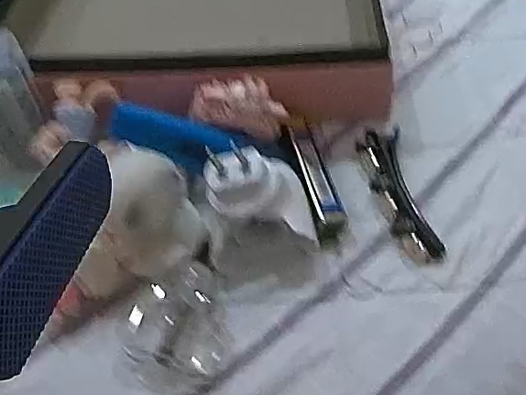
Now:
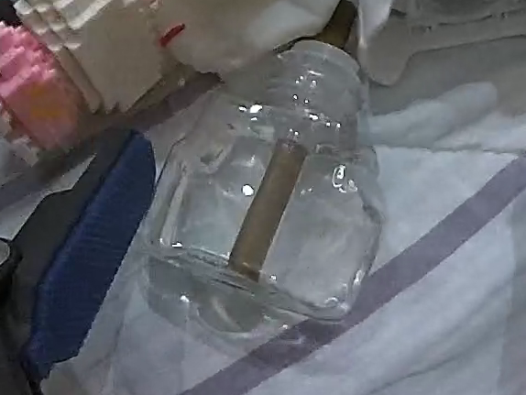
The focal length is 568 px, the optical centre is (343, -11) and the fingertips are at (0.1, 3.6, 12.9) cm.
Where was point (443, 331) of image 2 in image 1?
[268, 379]
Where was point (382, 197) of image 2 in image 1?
[229, 327]
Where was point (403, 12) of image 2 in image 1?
[234, 240]
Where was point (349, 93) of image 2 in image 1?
[210, 282]
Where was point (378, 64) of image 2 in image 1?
[223, 267]
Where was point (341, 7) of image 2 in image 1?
[203, 242]
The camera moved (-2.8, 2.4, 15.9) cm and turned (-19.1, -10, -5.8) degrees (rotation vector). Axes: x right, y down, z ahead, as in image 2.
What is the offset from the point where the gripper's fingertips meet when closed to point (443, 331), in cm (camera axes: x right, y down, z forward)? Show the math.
In image 1: (268, 379)
Lens distortion: too large to triangulate
Depth ≈ 10.1 cm
Right of the camera ≈ 2.1 cm
Down from the camera ≈ 7.1 cm
Offset = (right, down, depth) - fingertips = (2.1, 7.1, 10.1) - (0.1, 3.6, 12.9) = (2.0, 3.5, -2.8) cm
If I closed now, would that point be between the fingertips? no
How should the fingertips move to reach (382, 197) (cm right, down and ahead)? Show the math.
In image 1: (229, 327)
Lens distortion: too large to triangulate
Depth ≈ 12.0 cm
Right of the camera ≈ 0.9 cm
Down from the camera ≈ 4.6 cm
Offset = (right, down, depth) - fingertips = (0.9, 4.6, 12.0) - (0.1, 3.6, 12.9) = (0.8, 1.0, -0.9) cm
If I closed now, would that point be between the fingertips? yes
